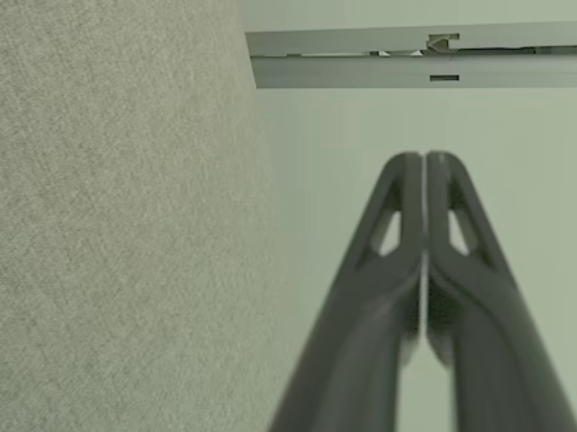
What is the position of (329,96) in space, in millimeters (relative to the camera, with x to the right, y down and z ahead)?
(48, -141, 752)

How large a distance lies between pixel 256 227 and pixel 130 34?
209mm

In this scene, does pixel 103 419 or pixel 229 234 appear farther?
pixel 229 234

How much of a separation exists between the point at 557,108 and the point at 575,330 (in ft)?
1.092

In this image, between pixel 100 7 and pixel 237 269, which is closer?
pixel 100 7

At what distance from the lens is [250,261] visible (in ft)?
1.490

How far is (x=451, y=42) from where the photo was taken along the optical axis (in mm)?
667

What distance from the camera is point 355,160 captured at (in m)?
0.795

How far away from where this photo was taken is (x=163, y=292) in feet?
1.060

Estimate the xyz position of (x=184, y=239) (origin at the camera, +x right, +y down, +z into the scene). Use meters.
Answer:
(-0.051, 0.011, 0.346)

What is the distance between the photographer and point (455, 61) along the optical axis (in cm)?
67.4

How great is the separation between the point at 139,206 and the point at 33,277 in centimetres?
7.2

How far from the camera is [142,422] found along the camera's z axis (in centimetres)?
30.6

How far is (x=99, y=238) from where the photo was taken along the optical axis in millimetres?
273

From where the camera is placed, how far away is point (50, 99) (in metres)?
0.240

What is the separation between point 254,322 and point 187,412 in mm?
120

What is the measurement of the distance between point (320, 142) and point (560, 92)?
293 millimetres

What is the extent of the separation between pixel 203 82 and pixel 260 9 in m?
0.359

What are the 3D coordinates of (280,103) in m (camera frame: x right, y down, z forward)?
(-0.008, -0.136, 0.772)

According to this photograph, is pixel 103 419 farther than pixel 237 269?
No

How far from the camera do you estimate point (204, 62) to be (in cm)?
37.8
